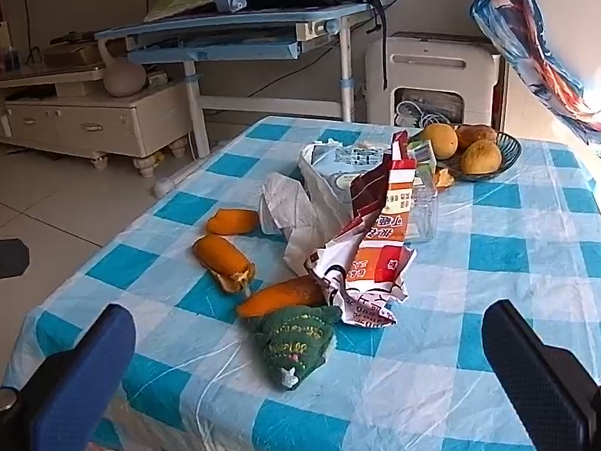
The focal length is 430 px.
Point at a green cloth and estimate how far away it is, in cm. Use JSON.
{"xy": [294, 336], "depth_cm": 26.3}
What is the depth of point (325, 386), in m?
0.25
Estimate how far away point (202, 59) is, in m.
1.08
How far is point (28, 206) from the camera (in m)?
1.44
